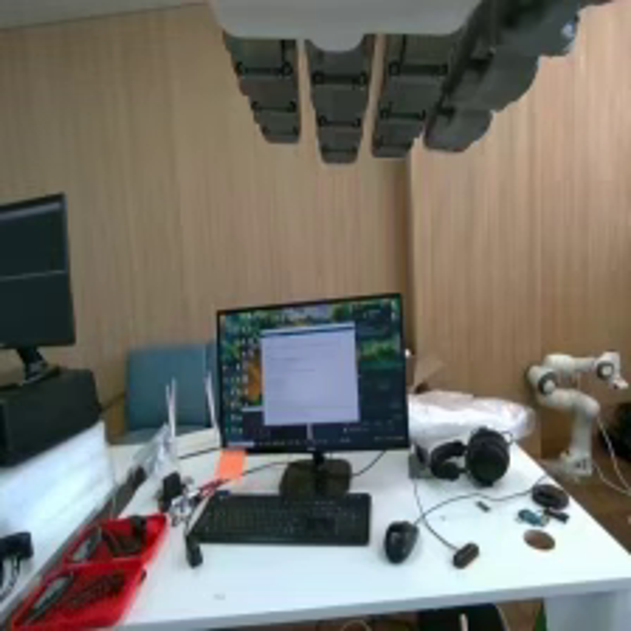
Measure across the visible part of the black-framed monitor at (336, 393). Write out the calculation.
Real size ≈ 53.1 cm
Endpoints: (222, 398), (405, 391)
Apparent size = √((405 − 222)² + (398 − 391)²) = 183 px
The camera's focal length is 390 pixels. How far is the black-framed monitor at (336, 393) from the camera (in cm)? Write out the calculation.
Distance = focal length × real size ÷ apparent size = 390 × 53.1 ÷ 183 = 113.2 cm
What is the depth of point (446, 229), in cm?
260.4
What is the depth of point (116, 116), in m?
2.790
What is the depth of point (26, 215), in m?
1.118
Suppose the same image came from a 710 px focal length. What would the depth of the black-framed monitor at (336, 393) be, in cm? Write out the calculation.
Distance = focal length × real size ÷ apparent size = 710 × 53.1 ÷ 183 = 206.0 cm
